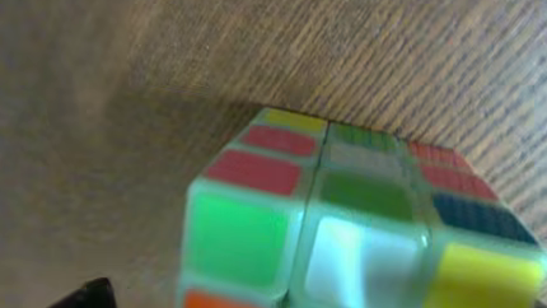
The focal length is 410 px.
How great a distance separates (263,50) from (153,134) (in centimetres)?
4.3

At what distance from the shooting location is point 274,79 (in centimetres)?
11.6

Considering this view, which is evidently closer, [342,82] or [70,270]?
[342,82]

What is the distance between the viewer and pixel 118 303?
15.0 cm

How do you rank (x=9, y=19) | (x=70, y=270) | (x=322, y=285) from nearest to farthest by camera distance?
(x=322, y=285)
(x=9, y=19)
(x=70, y=270)

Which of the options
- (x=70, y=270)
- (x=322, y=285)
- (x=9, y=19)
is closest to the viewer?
(x=322, y=285)

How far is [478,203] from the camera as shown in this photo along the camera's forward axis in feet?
0.245

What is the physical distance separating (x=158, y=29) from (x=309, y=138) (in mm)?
57

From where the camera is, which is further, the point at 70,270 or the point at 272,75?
the point at 70,270

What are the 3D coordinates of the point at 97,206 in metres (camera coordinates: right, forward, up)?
(-0.059, 0.140, -0.018)

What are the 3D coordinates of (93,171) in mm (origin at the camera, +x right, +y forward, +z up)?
(-59, 136, -6)

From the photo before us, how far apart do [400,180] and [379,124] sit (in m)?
0.038

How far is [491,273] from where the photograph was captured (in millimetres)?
61

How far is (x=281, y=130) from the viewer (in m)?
0.098

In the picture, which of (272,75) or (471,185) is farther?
(272,75)

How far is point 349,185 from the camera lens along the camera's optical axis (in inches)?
2.86

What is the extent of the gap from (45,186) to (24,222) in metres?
0.018

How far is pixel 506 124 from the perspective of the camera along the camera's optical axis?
0.351 ft

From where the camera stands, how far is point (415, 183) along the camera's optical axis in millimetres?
78

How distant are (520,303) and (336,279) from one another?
2.8 centimetres

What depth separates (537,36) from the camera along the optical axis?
0.328ft

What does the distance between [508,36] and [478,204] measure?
0.169 ft

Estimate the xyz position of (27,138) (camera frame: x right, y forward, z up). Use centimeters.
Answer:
(-8.1, 13.8, 0.5)
